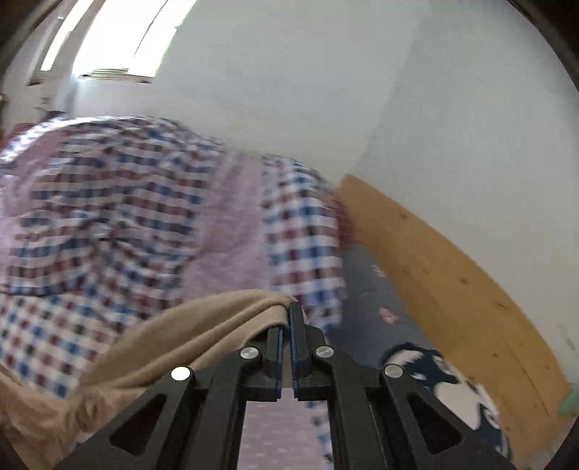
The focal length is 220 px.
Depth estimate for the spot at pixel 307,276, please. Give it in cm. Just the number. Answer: 46.0
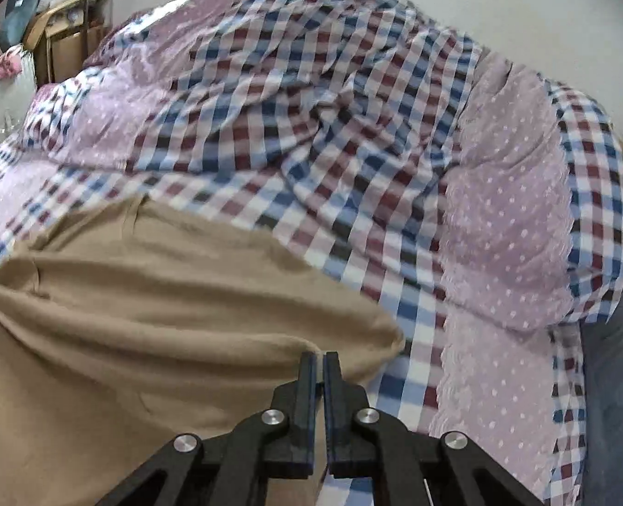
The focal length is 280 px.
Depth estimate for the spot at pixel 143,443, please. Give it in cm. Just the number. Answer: 15.9
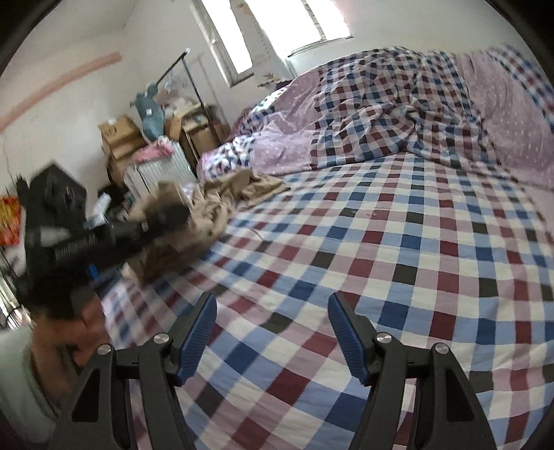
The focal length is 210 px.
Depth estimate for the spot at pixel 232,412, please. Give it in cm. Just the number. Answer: 11.9
